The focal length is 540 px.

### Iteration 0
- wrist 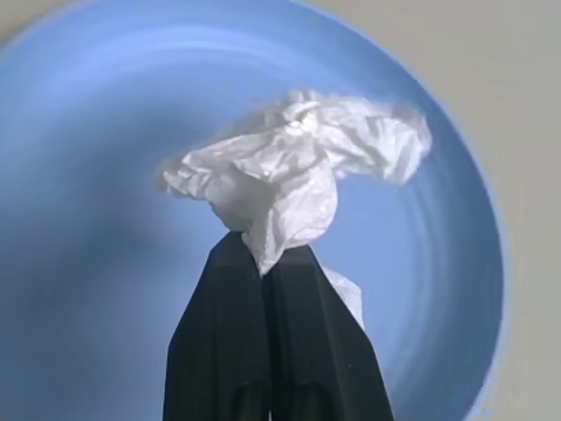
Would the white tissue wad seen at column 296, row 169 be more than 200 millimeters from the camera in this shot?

no

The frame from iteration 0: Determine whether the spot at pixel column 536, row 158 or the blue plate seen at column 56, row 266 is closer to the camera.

the blue plate seen at column 56, row 266

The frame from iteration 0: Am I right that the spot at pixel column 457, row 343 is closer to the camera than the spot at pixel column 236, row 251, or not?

no


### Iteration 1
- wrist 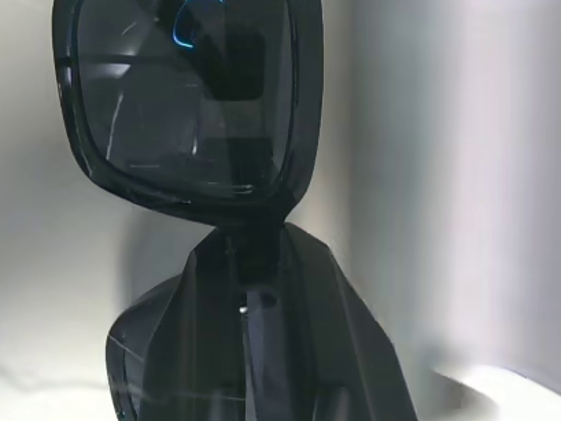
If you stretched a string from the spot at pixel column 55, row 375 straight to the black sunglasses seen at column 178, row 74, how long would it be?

93 millimeters

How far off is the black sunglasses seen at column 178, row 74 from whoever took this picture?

110 millimeters

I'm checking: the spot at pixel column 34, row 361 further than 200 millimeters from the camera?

no

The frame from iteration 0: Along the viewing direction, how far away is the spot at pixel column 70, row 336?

168 millimeters


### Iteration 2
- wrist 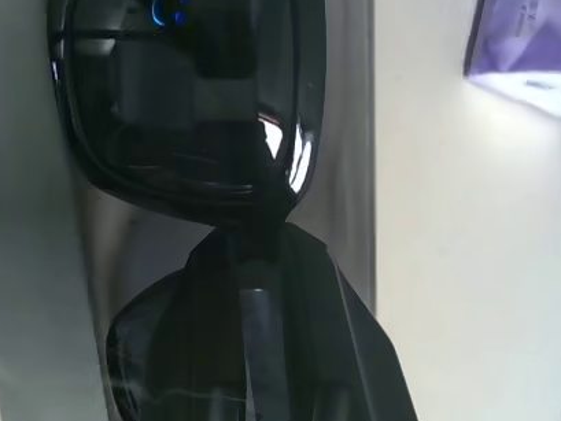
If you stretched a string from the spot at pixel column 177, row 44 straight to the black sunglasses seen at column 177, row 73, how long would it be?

6 millimeters

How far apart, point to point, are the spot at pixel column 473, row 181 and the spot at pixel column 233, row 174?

173 millimeters

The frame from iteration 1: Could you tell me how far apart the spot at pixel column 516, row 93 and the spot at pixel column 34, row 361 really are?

191 millimeters

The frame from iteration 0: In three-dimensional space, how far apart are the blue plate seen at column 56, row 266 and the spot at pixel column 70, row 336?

24 millimeters

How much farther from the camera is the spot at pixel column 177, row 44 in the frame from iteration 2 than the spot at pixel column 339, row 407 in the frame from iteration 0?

30 millimeters

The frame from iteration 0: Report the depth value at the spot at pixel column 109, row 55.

201 millimeters

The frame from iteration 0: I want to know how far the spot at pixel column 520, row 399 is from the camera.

230 millimeters

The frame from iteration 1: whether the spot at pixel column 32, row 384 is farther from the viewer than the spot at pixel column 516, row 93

no

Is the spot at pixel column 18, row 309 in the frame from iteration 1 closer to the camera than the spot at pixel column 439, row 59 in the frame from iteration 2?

yes

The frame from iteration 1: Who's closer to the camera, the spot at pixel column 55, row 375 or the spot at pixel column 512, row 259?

the spot at pixel column 55, row 375

